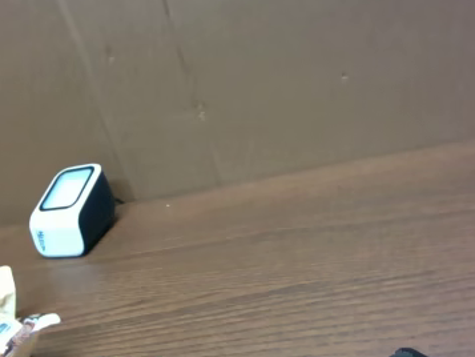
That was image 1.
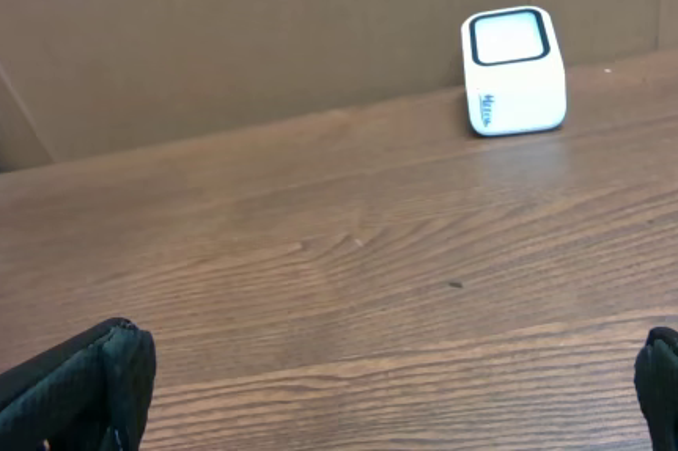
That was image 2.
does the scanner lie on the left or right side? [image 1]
left

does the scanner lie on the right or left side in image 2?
right

